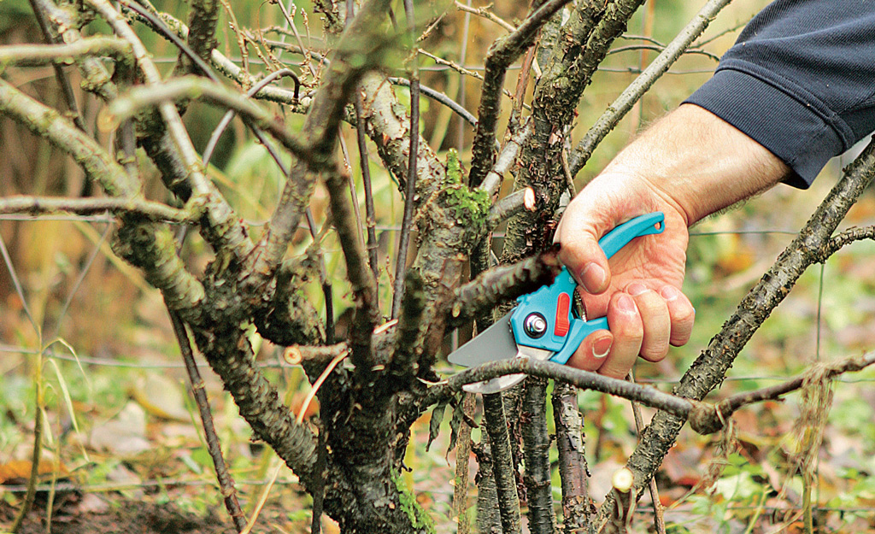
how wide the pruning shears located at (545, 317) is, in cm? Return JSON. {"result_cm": 4.9}
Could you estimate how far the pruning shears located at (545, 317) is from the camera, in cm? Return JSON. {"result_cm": 62.6}
